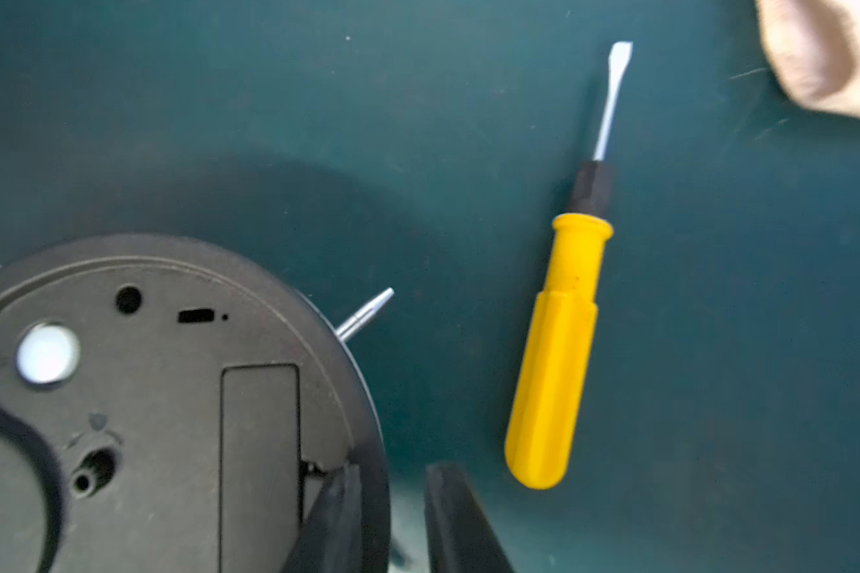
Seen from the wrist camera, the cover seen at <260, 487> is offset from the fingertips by 2.6 centimeters to the left.
